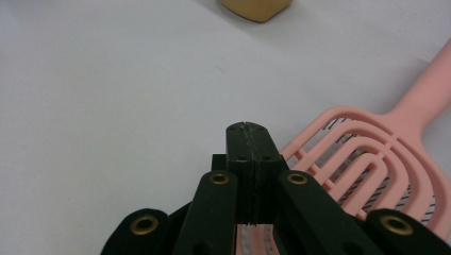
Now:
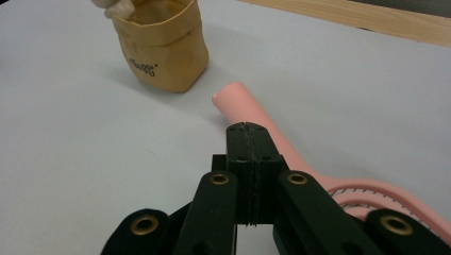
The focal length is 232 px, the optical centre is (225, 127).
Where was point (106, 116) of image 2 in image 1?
[179, 28]
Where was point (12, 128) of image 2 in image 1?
[88, 19]
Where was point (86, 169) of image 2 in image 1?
[153, 70]
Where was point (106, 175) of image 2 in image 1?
[172, 80]
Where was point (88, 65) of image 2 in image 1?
out of view
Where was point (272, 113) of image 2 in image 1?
[355, 62]
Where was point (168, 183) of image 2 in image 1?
[233, 100]
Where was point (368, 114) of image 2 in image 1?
out of view
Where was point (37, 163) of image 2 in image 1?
[108, 54]
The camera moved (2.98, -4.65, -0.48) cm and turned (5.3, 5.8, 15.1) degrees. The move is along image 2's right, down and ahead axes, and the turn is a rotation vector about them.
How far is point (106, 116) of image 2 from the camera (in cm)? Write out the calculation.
Same point in image 1: (179, 28)
Lens distortion: small
Corrected for the turn = (179, 28) rotated by (-5.3, -5.8, -15.1) degrees = (134, 68)
Parallax in y = 68 - 116 = -48 px
Pixels from centre = 68 - 127 = -59 px
Depth = (focal length * move down - pixels from centre * move ahead) / parallax = (232 * (-4.65) - (-59) * (-0.48)) / (-48) = (-1078.8 - 28.32) / (-48) = -1107.12 / (-48) = 23.1 cm
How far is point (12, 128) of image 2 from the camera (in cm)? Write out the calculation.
Same point in image 1: (88, 19)
Lens distortion: small
Corrected for the turn = (88, 19) rotated by (-5.3, -5.8, -15.1) degrees = (37, 81)
Parallax in y = 81 - 128 = -47 px
Pixels from centre = 81 - 127 = -46 px
Depth = (focal length * move down - pixels from centre * move ahead) / parallax = (232 * (-4.65) - (-46) * (-0.48)) / (-47) = (-1078.8 - 22.08) / (-47) = -1100.88 / (-47) = 23.4 cm
